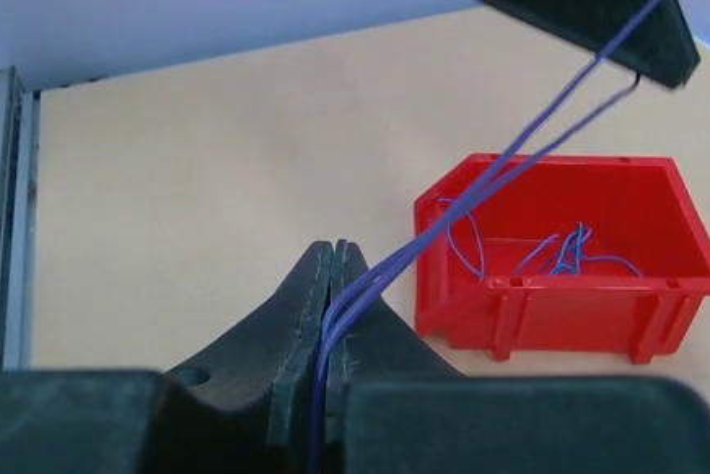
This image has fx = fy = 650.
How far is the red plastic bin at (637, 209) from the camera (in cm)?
43.9
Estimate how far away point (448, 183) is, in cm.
46.6
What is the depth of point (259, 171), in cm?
56.2
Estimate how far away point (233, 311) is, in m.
0.450
